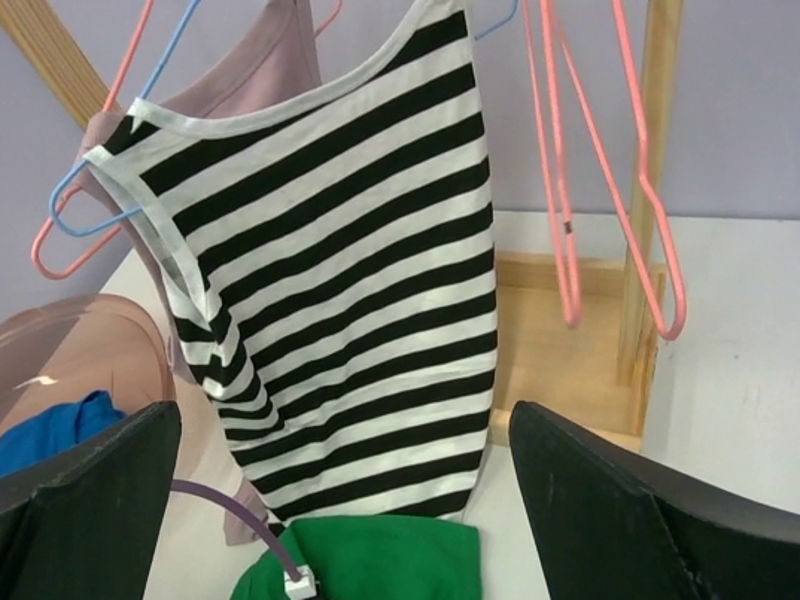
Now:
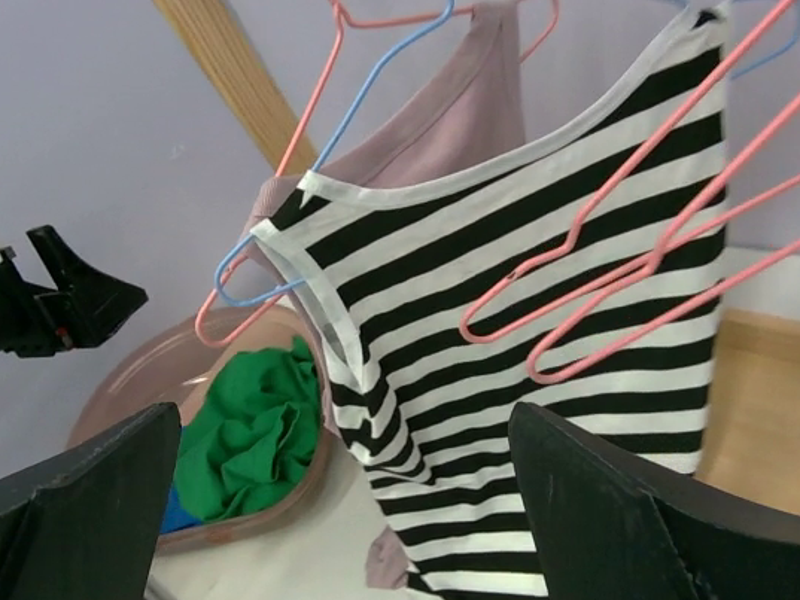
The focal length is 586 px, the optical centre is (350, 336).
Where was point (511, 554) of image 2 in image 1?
[362, 481]
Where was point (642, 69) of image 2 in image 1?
[410, 25]
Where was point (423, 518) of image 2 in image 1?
[277, 464]
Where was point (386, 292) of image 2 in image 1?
[219, 222]
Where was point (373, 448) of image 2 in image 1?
[224, 380]
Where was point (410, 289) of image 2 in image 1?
[240, 219]
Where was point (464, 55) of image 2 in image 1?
[266, 23]
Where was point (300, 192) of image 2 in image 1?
[130, 118]
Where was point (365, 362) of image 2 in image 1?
[206, 291]
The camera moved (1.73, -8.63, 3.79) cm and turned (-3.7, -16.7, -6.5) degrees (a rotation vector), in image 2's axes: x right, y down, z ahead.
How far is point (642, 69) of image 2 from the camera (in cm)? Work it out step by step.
Match in image 1: (410, 25)
Lens distortion: small
Corrected for the turn = (410, 25) rotated by (3.7, 16.7, 6.5) degrees = (643, -36)
Disparity in y = -36 - 69 = -105 px
Pixels from centre = -36 - 336 = -372 px
Depth = (focal length * move down - pixels from centre * move ahead) / disparity = (586 * (-8.63) - (-372) * 3.79) / (-105) = (-5057.18 - (-1409.88)) / (-105) = -3647.3 / (-105) = 34.7 cm
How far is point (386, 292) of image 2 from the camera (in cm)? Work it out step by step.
Match in image 1: (219, 222)
Lens distortion: small
Corrected for the turn = (219, 222) rotated by (3.7, 16.7, 6.5) degrees = (407, 180)
Disparity in y = 180 - 292 = -112 px
Pixels from centre = 180 - 336 = -156 px
Depth = (focal length * move down - pixels from centre * move ahead) / disparity = (586 * (-8.63) - (-156) * 3.79) / (-112) = (-5057.18 - (-591.24)) / (-112) = -4465.94 / (-112) = 39.9 cm
